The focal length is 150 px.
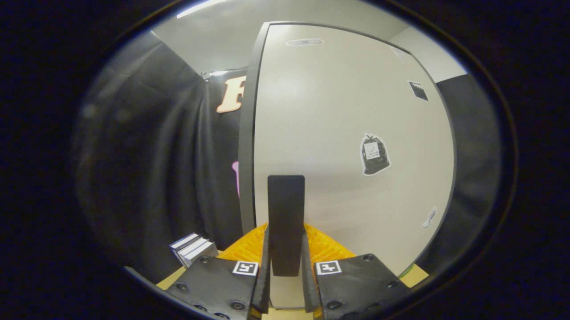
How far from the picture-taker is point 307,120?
0.154m

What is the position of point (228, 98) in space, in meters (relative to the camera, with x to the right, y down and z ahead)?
(-0.353, -0.456, 0.717)

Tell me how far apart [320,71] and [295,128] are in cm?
10.6

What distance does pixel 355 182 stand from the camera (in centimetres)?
15.3

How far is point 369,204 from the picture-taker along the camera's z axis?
0.152m

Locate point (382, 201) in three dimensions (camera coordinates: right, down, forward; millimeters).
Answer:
(119, 52, 152)

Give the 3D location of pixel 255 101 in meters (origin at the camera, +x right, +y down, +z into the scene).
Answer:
(-0.039, -0.088, 0.155)

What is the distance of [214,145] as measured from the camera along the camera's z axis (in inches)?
29.70

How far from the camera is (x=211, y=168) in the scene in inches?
29.51

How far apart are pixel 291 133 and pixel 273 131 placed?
0.020 m

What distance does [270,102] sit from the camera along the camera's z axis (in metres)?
0.155

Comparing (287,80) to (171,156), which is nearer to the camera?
(287,80)

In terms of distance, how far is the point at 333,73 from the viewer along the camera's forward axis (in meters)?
0.153

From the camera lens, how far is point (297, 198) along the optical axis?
0.115m

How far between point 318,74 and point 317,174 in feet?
0.493

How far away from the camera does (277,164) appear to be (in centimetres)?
15.4

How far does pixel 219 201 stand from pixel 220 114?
22.94 inches

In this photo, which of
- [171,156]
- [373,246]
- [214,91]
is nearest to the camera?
[373,246]

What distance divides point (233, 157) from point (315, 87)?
0.654 meters

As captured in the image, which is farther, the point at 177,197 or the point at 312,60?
the point at 177,197

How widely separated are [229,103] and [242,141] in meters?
0.723

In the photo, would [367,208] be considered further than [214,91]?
No

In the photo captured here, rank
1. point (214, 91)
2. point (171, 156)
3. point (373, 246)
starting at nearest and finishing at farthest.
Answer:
point (373, 246) < point (171, 156) < point (214, 91)
